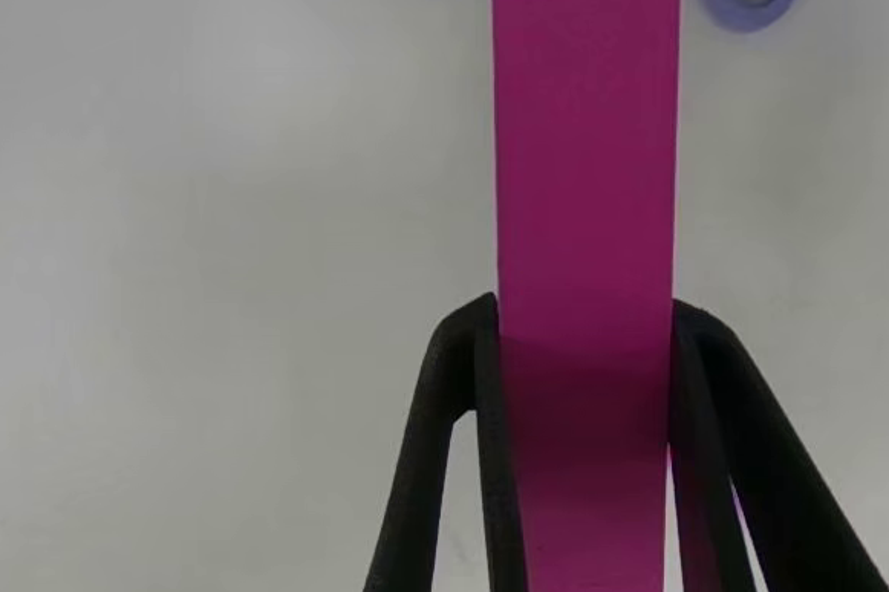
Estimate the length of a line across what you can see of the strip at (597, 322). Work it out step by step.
True size ≈ 2.0 cm
Endpoints: (499, 322), (670, 322)
Apparent size = 670 - 499 = 171 px
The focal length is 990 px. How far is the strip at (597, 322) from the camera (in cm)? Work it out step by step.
Distance from the camera = focal length × true size / apparent size = 990 × 2.0 / 171 = 11.6 cm
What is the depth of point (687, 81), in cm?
20.2
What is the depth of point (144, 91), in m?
0.20
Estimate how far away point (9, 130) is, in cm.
19.4
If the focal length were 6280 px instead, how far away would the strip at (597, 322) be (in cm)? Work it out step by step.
Distance from the camera = focal length × true size / apparent size = 6280 × 2.0 / 171 = 73.5 cm
